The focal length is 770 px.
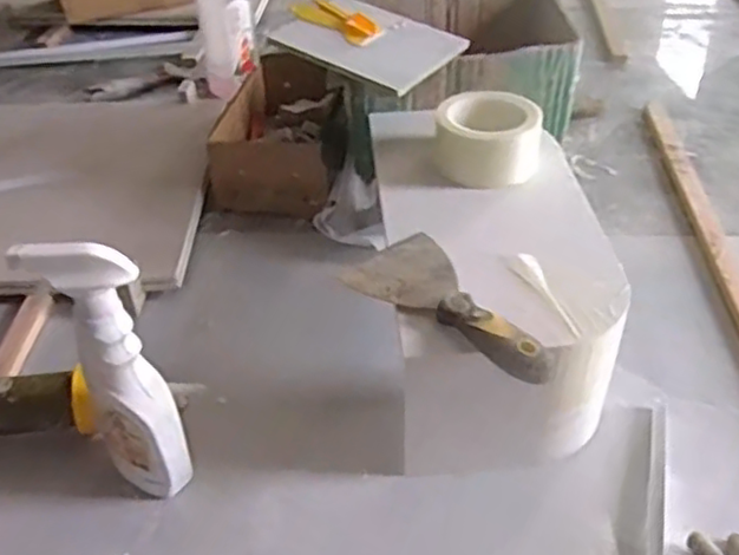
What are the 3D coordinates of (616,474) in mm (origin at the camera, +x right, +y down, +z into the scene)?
(215, 171, 670)

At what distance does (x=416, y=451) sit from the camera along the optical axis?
66.7cm

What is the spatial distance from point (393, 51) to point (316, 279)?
0.28 m

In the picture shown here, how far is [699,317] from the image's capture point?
81.9 centimetres

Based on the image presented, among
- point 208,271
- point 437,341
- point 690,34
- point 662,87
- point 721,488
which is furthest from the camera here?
point 690,34

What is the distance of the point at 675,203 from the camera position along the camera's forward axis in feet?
3.20

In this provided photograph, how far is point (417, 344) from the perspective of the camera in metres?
0.60

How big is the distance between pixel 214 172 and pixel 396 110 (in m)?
0.25

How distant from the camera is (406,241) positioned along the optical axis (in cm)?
70.4

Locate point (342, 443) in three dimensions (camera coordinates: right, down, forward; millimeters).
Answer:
(-25, 154, 715)

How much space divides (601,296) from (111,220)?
0.63m

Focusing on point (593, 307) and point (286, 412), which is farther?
point (286, 412)

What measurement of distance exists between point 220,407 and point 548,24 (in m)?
0.59

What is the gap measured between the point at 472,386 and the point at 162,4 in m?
1.11

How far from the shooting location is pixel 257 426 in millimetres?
728

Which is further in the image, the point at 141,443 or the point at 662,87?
the point at 662,87

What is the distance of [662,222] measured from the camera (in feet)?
3.10

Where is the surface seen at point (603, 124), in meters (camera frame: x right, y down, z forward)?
(0.349, -0.227, 1.147)

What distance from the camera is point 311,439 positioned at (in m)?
0.72

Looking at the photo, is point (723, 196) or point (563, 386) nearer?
point (563, 386)

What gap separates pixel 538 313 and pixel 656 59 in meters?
0.86

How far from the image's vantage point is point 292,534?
2.123 ft

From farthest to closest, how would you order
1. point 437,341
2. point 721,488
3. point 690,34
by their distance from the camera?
point 690,34 → point 721,488 → point 437,341
